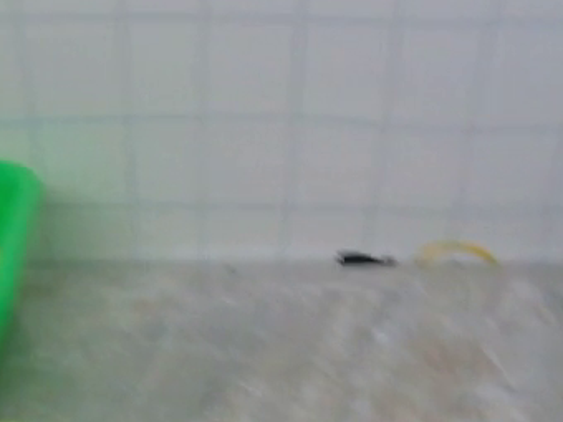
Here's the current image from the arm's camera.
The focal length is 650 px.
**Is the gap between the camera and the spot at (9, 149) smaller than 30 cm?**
No.

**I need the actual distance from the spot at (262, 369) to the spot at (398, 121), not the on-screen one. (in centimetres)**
The distance is about 23.6 cm.

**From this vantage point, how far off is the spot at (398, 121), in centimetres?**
That's 53.6 cm.

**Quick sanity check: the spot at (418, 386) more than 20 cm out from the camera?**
Yes.

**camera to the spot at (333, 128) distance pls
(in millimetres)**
Somewhere near 536 mm.

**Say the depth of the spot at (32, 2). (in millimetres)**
It's about 485 mm away.

